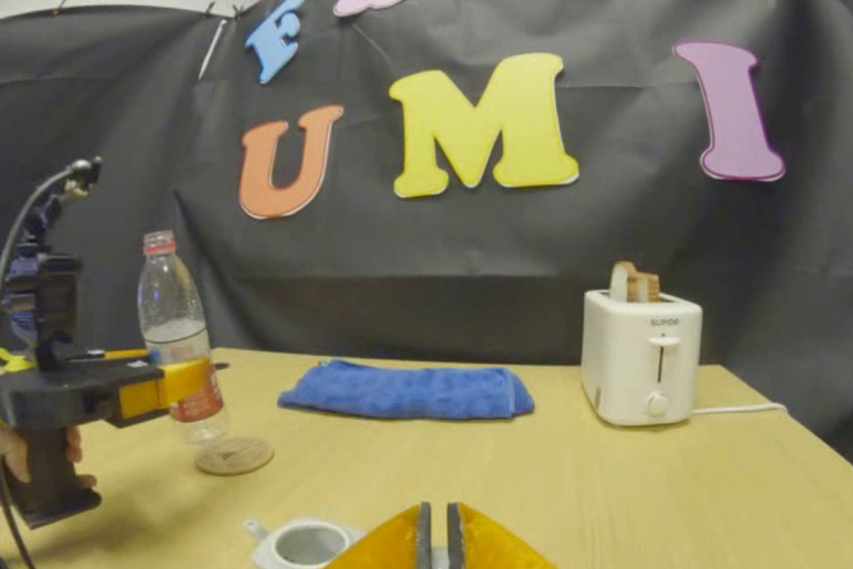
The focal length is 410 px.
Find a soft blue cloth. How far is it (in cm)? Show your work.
Position in the image: (347, 388)
Edges: (295, 385), (531, 397)
Size in the image = sqrt((531 - 295)^2 + (397 - 385)^2) = 236 px
Physical size ≈ 34.1 cm
Distance from the camera = focal length * physical size / size in the image = 410 * 34.1 / 236 = 59.2 cm
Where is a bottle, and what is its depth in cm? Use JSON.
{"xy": [170, 305], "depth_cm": 26.0}
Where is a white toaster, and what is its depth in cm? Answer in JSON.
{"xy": [638, 363], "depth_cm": 42.7}
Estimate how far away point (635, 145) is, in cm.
54.5
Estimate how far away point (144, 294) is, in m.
0.256
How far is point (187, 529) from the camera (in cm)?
25.2
